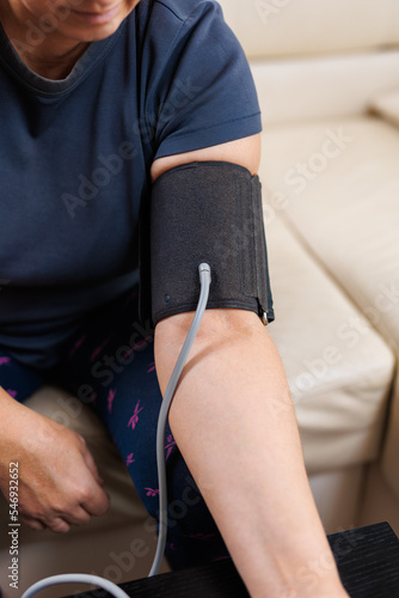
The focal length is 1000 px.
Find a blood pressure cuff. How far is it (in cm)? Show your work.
Location: (208, 237)
Edge pixels: (201, 163), (214, 307)
Apparent span = sqrt((214 - 201)^2 + (307 - 163)^2) = 145 px
Actual span: about 14.0 cm
Depth = focal length * actual span / apparent span = 1000 * 14.0 / 145 = 96.6 cm
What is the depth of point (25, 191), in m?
0.99
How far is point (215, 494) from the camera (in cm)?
87.3
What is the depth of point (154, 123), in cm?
100.2
